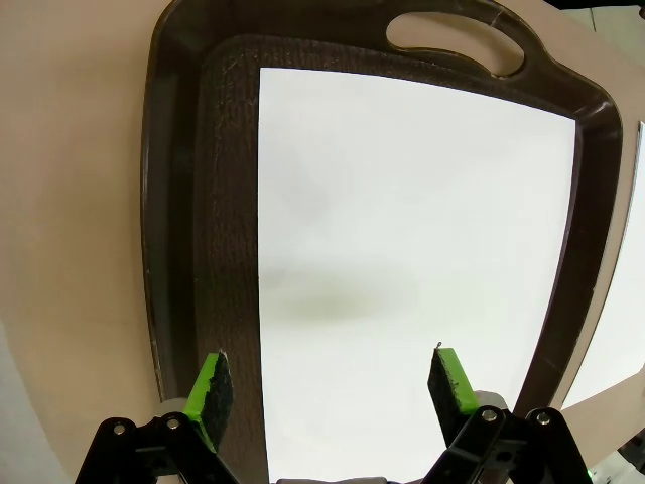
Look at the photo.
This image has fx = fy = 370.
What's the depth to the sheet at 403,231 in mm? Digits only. 188
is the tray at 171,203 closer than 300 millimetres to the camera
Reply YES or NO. YES.
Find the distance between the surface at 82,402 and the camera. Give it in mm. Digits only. 182
